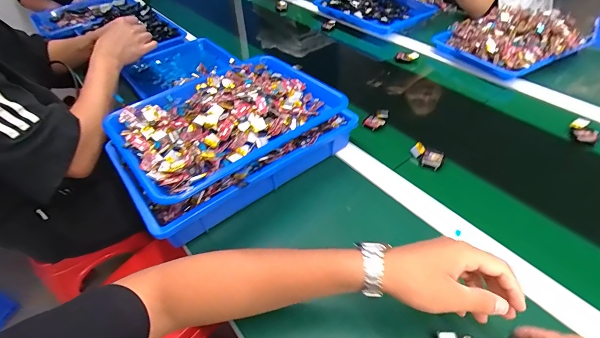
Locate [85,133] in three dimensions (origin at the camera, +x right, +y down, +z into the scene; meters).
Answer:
(-0.384, -0.063, 0.584)

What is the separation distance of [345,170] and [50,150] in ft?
1.666

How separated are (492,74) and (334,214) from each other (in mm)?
511

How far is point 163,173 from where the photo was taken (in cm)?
43.8

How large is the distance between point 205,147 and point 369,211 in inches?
10.53

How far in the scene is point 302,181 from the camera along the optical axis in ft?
1.791

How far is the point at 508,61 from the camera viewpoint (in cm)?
72.2

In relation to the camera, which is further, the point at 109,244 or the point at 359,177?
the point at 109,244

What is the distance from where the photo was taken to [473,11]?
3.159ft

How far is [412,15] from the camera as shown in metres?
0.946

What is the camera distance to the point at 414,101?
132.3 cm

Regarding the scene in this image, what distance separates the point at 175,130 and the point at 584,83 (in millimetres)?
824

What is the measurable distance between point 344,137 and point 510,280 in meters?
0.325

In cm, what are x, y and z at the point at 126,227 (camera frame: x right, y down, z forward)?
(-42.9, 14.5, 80.6)

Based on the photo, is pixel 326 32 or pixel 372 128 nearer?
pixel 372 128

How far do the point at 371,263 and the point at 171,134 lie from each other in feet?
1.117

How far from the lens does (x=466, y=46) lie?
2.509ft

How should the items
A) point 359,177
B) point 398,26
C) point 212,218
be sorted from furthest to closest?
point 398,26, point 359,177, point 212,218

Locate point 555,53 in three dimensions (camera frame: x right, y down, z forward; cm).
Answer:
(57.4, -26.0, 73.3)

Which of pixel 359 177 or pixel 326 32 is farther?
pixel 326 32

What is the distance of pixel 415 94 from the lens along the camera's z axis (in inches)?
48.95

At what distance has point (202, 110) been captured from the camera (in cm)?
52.0

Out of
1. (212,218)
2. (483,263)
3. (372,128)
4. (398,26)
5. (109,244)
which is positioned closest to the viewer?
(483,263)
